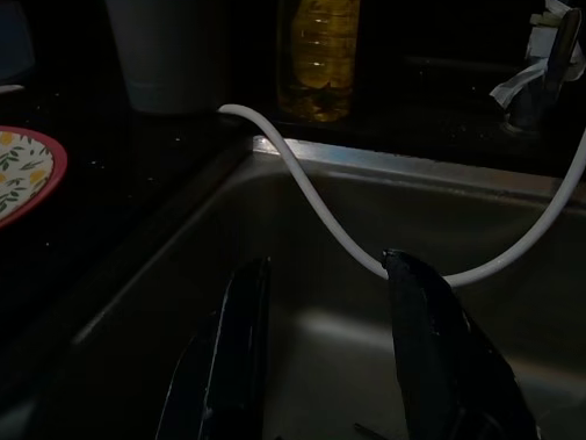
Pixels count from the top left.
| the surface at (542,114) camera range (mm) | 378 |
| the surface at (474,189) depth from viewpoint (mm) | 389 |
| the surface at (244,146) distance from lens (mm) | 440 |
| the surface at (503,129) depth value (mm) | 424 |
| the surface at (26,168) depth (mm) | 345 |
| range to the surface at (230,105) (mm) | 455 |
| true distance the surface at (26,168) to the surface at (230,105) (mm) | 190 |
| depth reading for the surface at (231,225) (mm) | 409 |
